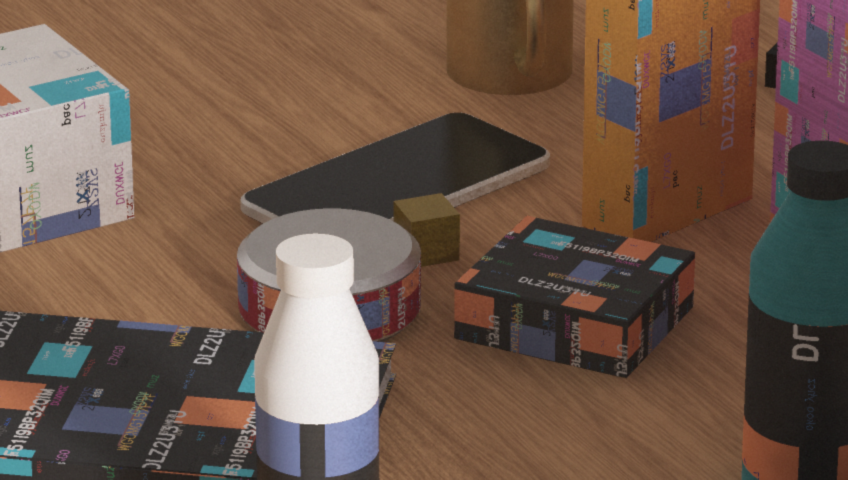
Q: From where this photo was taken, how far away is the bottle at 316,371 (metres)? Just the number.
A: 1.46
Q: From where this photo was taken, how far away is the cube at 431,227 (metres)? Just the number.
A: 1.79
Q: From where this photo was taken, how far away is the box at 574,296 (metres)? Just the number.
A: 1.71
